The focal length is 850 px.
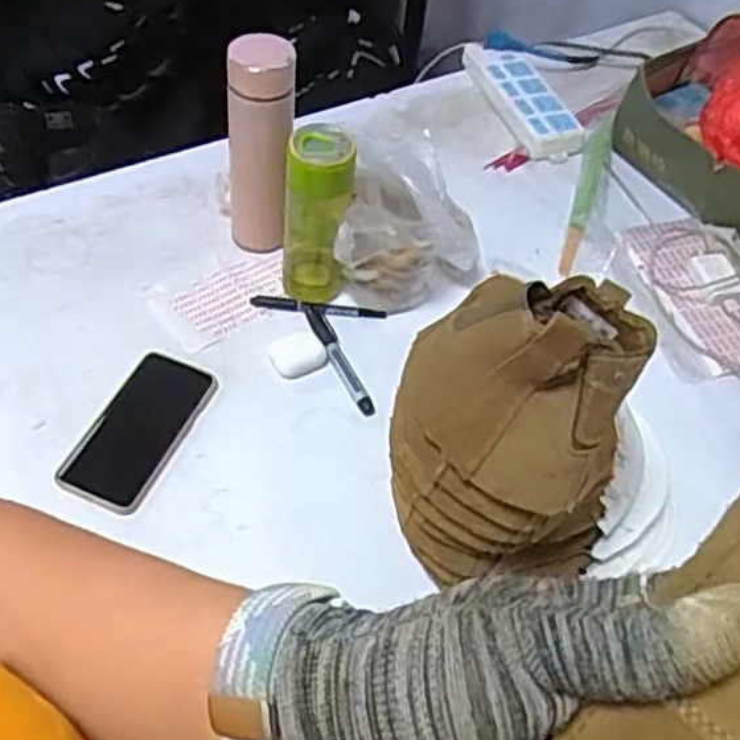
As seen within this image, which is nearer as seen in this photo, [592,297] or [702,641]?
[702,641]

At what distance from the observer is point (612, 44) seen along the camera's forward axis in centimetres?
136.7

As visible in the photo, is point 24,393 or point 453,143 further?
point 453,143

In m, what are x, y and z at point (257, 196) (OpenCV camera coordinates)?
(-0.124, -0.190, 0.920)

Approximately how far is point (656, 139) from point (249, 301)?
566mm

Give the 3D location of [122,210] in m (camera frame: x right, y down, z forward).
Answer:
(-0.294, -0.189, 0.990)

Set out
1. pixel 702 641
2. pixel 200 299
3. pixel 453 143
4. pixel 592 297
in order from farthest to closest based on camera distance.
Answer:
1. pixel 453 143
2. pixel 200 299
3. pixel 592 297
4. pixel 702 641

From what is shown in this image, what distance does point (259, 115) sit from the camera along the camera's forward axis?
0.831 m

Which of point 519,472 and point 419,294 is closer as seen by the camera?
point 519,472

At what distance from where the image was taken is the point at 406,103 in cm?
119.8

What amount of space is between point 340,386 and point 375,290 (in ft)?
0.470

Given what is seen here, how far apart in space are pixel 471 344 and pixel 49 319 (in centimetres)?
50.3

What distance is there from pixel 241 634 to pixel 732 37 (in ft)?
3.702

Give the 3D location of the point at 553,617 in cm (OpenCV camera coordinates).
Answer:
(4.9, 6.7, 23.2)

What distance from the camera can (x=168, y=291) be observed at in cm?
90.5

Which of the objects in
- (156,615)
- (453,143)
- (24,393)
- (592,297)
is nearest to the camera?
(156,615)

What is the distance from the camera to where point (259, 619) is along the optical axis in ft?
0.911

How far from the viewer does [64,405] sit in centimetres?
78.5

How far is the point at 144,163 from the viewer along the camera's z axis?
3.440 ft

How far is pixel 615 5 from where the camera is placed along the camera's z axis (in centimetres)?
158.7

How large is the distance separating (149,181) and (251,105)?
256 millimetres

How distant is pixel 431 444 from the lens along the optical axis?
0.599 metres

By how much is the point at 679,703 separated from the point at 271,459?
0.597 m
